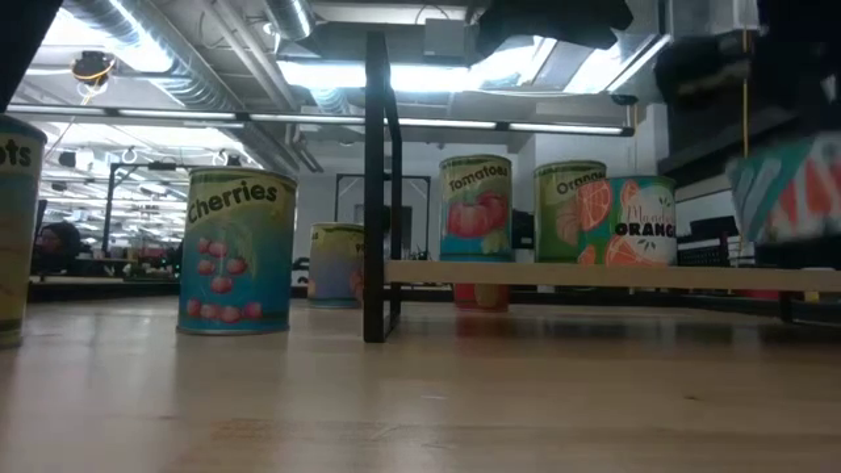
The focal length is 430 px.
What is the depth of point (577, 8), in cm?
27.9
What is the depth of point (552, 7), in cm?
30.8
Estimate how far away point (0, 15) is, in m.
0.353
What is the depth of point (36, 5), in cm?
37.0
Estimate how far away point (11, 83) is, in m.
0.380
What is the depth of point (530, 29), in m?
0.315
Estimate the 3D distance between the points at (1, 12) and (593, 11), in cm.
46.4
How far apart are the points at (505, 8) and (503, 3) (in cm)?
0.4
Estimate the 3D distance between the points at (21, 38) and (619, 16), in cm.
48.6
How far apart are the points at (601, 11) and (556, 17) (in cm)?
3.9
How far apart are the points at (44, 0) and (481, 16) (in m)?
0.380
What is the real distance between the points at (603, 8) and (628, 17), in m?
0.019
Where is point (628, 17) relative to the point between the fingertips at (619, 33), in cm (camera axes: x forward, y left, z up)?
-1.3, 0.0, 0.4
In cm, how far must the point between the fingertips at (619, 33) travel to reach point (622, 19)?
1.5
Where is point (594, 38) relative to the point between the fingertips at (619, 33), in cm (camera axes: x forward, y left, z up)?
0.8, 1.4, 0.0
